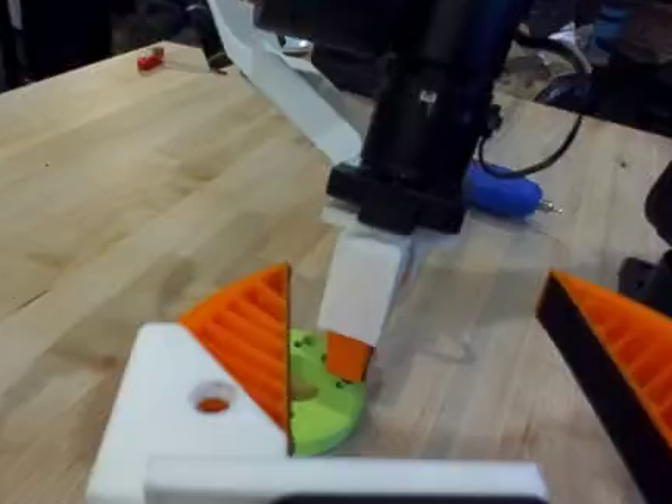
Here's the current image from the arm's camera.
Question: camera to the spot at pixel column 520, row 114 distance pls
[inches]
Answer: 33

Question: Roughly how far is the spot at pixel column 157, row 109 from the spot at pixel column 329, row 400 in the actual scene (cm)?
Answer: 48

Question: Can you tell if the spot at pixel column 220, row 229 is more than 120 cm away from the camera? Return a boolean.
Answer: False

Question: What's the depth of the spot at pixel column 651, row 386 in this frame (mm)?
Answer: 132

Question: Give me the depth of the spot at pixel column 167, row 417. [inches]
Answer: 4

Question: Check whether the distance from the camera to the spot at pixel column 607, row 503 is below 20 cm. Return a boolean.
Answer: False

